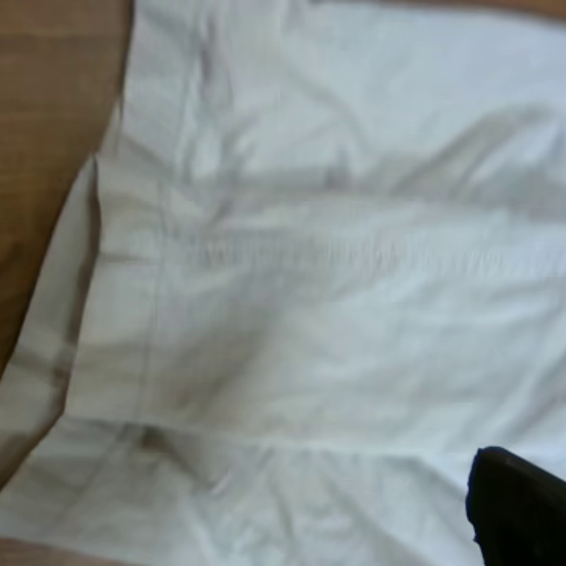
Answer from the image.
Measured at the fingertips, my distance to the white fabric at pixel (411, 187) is 202 mm.
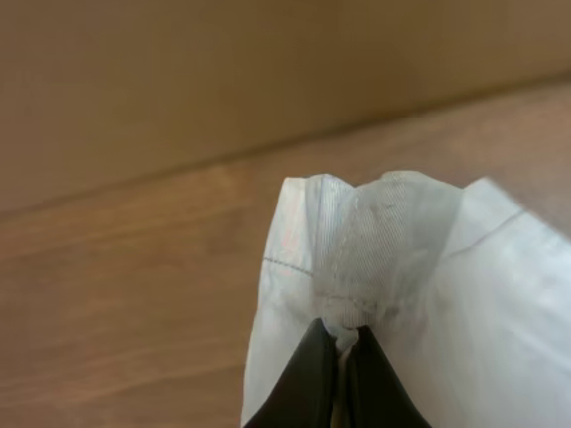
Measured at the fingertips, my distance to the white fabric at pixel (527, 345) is 218 mm.
